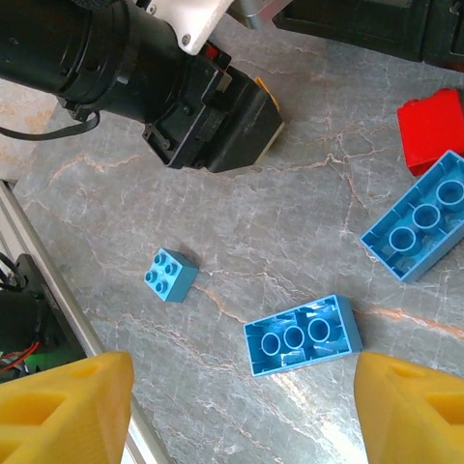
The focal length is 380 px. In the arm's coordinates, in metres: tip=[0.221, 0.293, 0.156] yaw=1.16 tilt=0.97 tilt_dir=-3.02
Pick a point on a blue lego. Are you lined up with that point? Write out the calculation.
Blue lego: at (455, 195)
Spot straight below the gripper: (401, 364)
Error right in the picture ≈ 0.042 m
Error up in the picture ≈ 0.082 m
Picture right, in the arm's axes = (cos(yaw), sin(yaw)) = (cos(1.16), sin(1.16)) = (0.399, 0.917)
Picture up, in the arm's axes = (-sin(yaw), cos(yaw)) = (-0.917, 0.399)
Move = error right * picture right + error up * picture up = 0.042 * (0.399, 0.917) + 0.082 * (-0.917, 0.399) = (-0.058, 0.071) m
Target = tip + move = (0.221, 0.293) + (-0.058, 0.071) = (0.163, 0.364) m
Length of the move = sqrt((-0.058)^2 + 0.071^2) = 0.092 m
Lined up (within 0.02 m)? 0.092 >= 0.02, so no
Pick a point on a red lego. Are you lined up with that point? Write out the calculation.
Red lego: at (431, 123)
Spot straight below the gripper: (401, 364)
Error right in the picture ≈ 0.037 m
Error up in the picture ≈ 0.124 m
Picture right, in the arm's axes = (cos(yaw), sin(yaw)) = (cos(1.16), sin(1.16)) = (0.399, 0.917)
Picture up, in the arm's axes = (-sin(yaw), cos(yaw)) = (-0.917, 0.399)
Move = error right * picture right + error up * picture up = 0.037 * (0.399, 0.917) + 0.124 * (-0.917, 0.399) = (-0.099, 0.083) m
Target = tip + move = (0.221, 0.293) + (-0.099, 0.083) = (0.122, 0.376) m
Length of the move = sqrt((-0.099)^2 + 0.083^2) = 0.129 m
Lined up (within 0.02 m)? 0.129 >= 0.02, so no
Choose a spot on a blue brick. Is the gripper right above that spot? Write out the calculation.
Blue brick: at (172, 275)
Spot straight below the gripper: (401, 364)
Error right in the picture ≈ -0.156 m
Error up in the picture ≈ 0.065 m
Picture right, in the arm's axes = (cos(yaw), sin(yaw)) = (cos(1.16), sin(1.16)) = (0.399, 0.917)
Picture up, in the arm's axes = (-sin(yaw), cos(yaw)) = (-0.917, 0.399)
Move = error right * picture right + error up * picture up = -0.156 * (0.399, 0.917) + 0.065 * (-0.917, 0.399) = (-0.122, -0.117) m
Target = tip + move = (0.221, 0.293) + (-0.122, -0.117) = (0.099, 0.176) m
Length of the move = sqrt((-0.122)^2 + (-0.117)^2) = 0.169 m
Lined up (within 0.02 m)? 0.169 >= 0.02, so no
